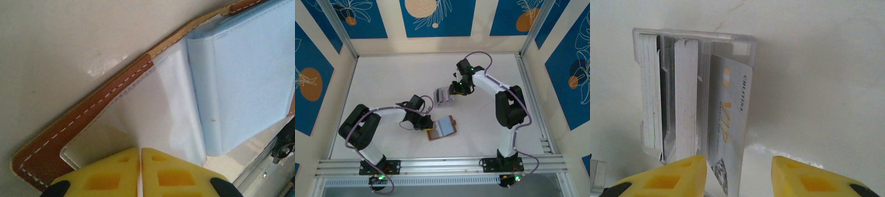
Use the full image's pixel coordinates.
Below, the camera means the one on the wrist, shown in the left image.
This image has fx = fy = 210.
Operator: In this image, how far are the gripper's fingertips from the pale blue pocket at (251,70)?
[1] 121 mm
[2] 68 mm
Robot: [2]
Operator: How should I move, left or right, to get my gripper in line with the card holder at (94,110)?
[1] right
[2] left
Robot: [2]
